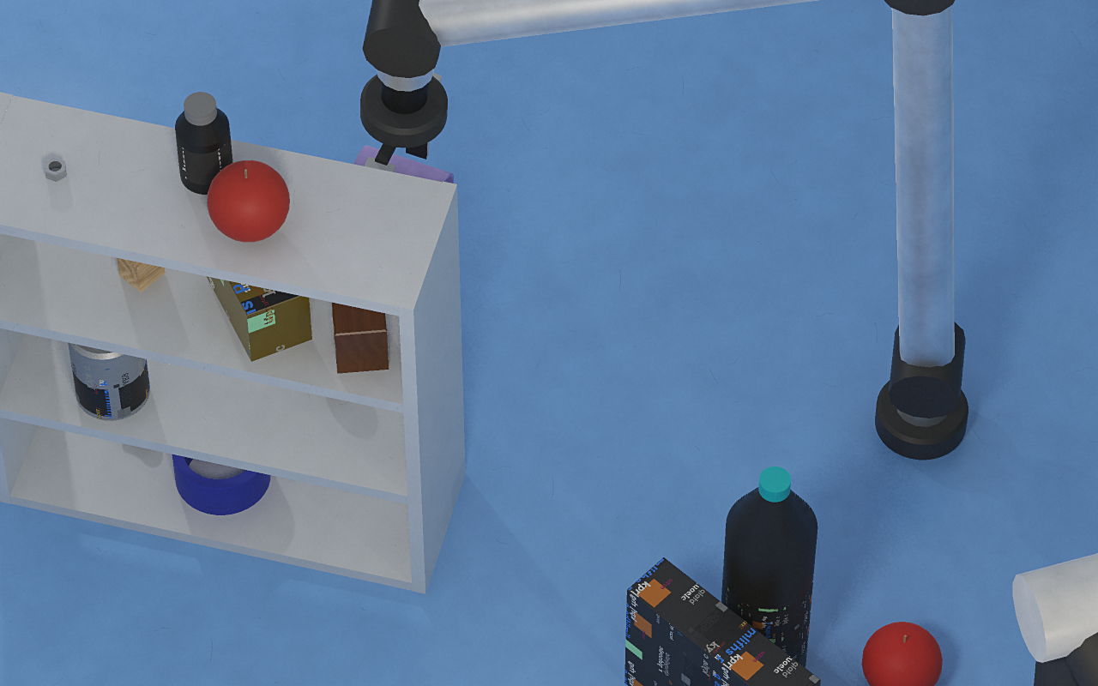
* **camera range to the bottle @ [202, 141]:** 4.00 metres
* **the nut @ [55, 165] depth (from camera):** 4.07 metres
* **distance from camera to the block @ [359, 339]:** 4.08 metres
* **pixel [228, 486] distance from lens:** 4.36 metres
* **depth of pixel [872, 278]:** 4.59 metres
